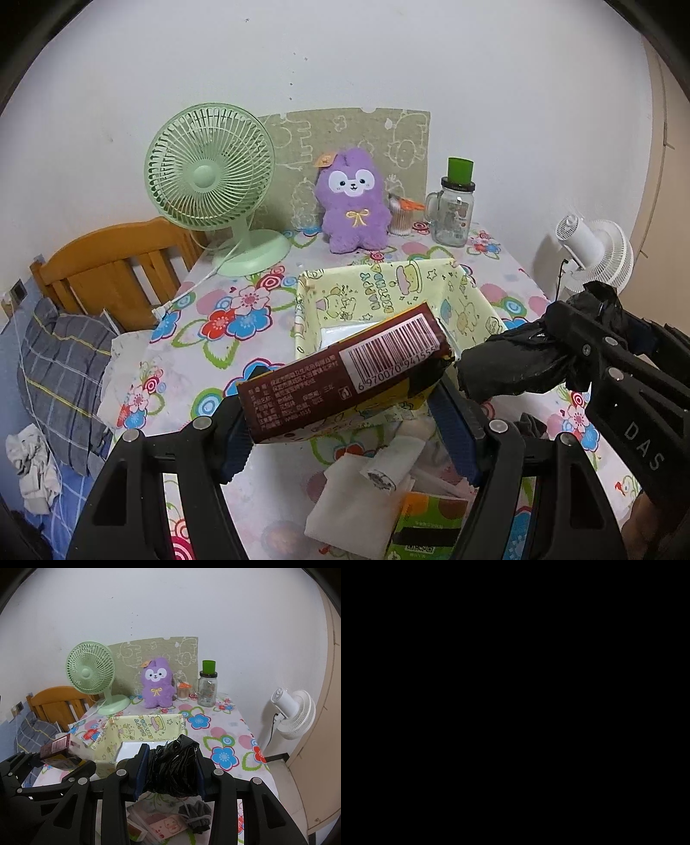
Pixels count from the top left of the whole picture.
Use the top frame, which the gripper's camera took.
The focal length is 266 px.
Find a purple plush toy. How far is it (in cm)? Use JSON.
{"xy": [354, 203], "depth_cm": 48.0}
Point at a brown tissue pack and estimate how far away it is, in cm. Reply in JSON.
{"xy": [345, 379], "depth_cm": 7.9}
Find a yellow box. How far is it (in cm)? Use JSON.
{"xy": [468, 298], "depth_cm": 27.8}
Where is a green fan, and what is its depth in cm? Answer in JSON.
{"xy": [211, 172], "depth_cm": 31.2}
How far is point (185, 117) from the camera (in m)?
0.256
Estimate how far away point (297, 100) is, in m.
0.433
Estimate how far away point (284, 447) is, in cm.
23.8
